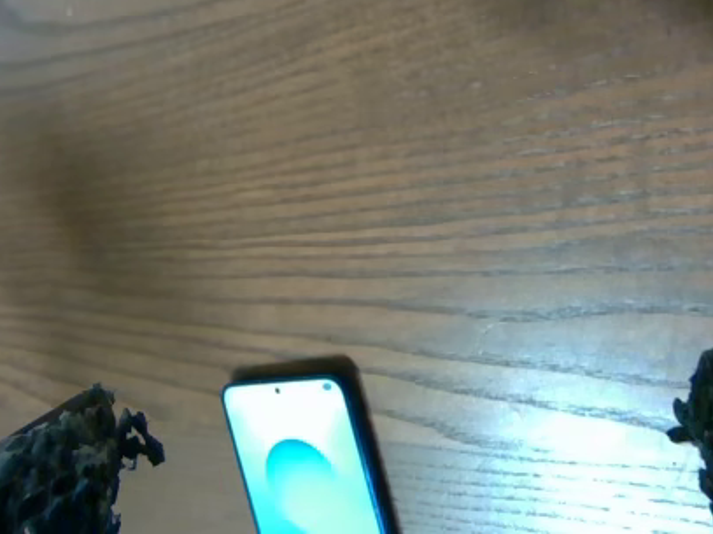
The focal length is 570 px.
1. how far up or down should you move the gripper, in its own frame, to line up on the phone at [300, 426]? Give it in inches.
Shift 4.6 inches down.
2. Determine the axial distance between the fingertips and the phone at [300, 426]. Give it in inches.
It's 4.6 inches.
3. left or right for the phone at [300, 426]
Easy: left.
